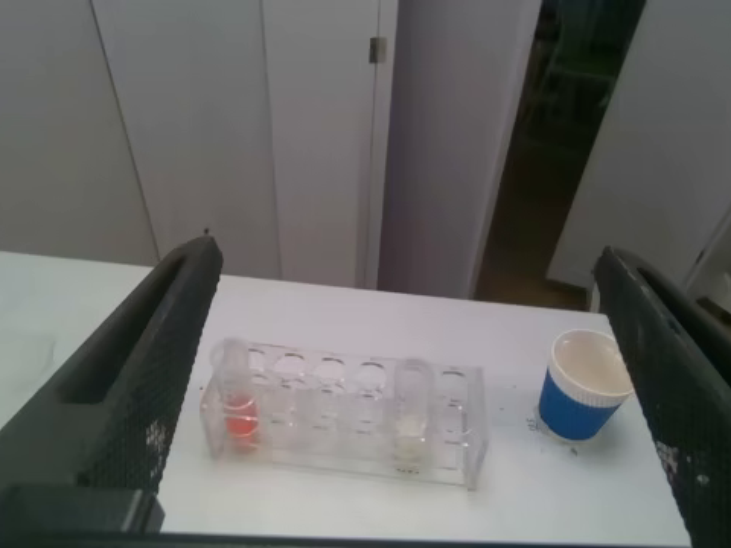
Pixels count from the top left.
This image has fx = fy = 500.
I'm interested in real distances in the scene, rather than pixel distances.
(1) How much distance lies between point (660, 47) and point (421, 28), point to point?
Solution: Roughly 605 millimeters.
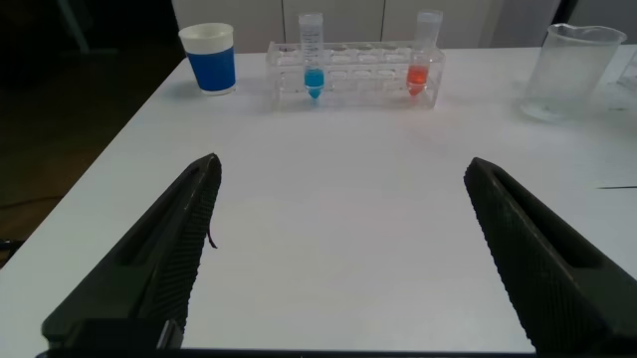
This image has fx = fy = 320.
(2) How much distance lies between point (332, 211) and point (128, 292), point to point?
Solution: Roughly 253 millimeters.
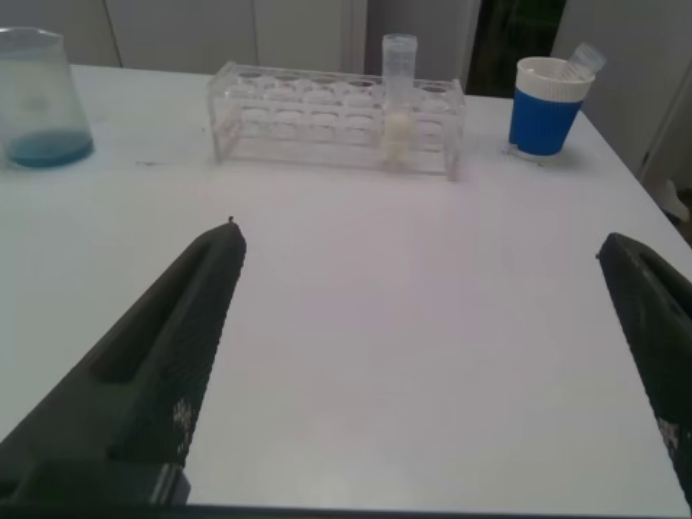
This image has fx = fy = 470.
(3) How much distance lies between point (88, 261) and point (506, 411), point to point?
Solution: Roughly 302 millimeters.
